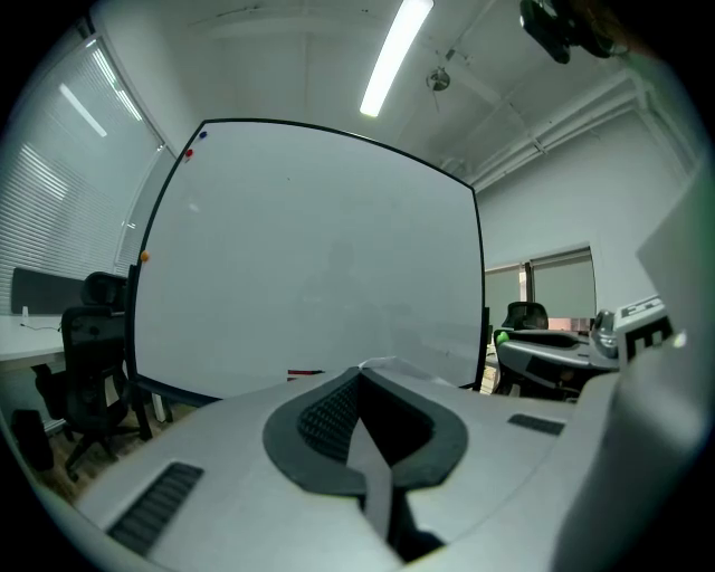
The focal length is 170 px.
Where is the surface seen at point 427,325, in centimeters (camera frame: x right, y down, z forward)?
(21.8, 12.6, 50.2)

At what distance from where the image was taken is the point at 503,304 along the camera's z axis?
6.006 ft

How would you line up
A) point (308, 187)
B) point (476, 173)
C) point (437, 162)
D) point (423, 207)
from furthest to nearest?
point (437, 162) > point (476, 173) > point (423, 207) > point (308, 187)

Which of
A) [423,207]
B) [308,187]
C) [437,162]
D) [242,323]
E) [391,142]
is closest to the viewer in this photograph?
[242,323]

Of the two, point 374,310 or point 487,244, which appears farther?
point 487,244

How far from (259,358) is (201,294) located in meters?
0.215

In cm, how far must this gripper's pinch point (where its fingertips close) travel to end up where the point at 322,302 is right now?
31.9

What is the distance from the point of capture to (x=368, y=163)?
500 mm

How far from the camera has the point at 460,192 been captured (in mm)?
631

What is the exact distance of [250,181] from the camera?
384 mm

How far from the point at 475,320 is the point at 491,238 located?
223.3 centimetres

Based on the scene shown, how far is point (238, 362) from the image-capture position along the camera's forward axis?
341 millimetres

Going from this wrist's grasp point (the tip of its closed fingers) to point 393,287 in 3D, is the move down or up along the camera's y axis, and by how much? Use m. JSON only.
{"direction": "up", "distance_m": 0.048}

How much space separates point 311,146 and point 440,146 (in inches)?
102.92

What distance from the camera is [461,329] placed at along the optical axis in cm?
54.9

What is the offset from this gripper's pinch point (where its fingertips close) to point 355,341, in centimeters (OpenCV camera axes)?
(-1.3, 9.2, 32.0)

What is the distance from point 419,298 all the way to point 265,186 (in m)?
0.559

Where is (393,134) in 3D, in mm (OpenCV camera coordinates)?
(507, -2143, 1887)

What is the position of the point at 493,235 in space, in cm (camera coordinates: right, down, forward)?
(195.0, -73.3, 199.9)

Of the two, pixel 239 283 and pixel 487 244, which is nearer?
pixel 239 283

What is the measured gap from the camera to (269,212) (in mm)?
395

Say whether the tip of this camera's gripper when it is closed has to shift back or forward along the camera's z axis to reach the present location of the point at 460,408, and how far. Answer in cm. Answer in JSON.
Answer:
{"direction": "back", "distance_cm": 5.7}

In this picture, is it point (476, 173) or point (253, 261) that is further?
point (476, 173)

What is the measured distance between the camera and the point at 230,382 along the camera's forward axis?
32.9 centimetres

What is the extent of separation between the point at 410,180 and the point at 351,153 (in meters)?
0.232

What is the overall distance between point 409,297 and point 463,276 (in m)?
0.264

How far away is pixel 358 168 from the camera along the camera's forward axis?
0.487m
